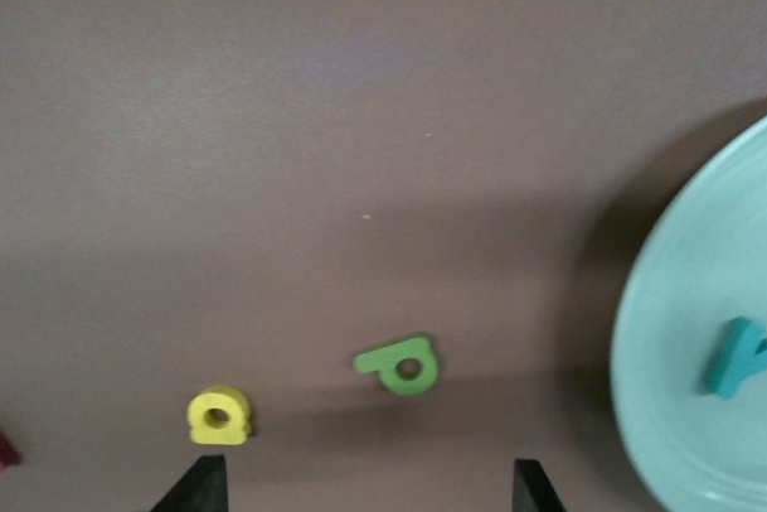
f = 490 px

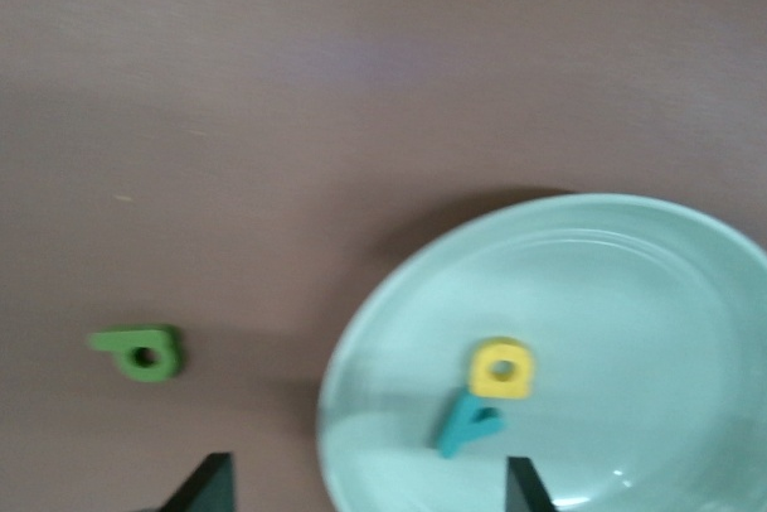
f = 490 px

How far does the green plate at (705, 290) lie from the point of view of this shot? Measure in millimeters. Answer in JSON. {"result_mm": 193}
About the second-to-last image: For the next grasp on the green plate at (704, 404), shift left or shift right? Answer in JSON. {"result": "right"}
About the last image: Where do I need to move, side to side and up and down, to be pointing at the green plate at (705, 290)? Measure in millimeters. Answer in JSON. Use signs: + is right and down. {"right_mm": 131, "down_mm": -56}
